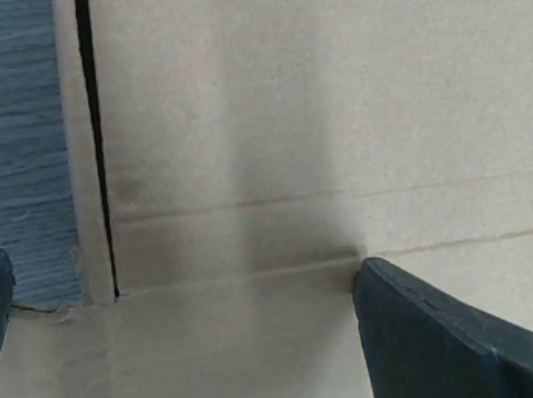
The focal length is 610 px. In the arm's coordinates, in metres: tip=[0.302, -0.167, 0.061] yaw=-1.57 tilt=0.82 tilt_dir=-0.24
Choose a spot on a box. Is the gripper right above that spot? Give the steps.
Box: pixel (356, 39)
Going straight down, the gripper lands at: (177, 261)
Gap right in the picture ≈ 0.039 m
Gap up in the picture ≈ 0.054 m
Picture right, in the arm's axes = (cos(yaw), sin(yaw)) = (cos(-1.57), sin(-1.57)) = (0.001, -1.000)
Picture up, in the arm's axes = (-sin(yaw), cos(yaw)) = (1.000, 0.001)
Move = gap right · picture right + gap up · picture up = 0.039 · (0.001, -1.000) + 0.054 · (1.000, 0.001) = (0.054, -0.039) m
New position = tip + move = (0.302, -0.167) + (0.054, -0.039) = (0.356, -0.206) m
Length of the move = √(0.054² + (-0.039)²) = 0.067 m
Lined up (within 0.02 m)? 0.067 ≥ 0.02, so no
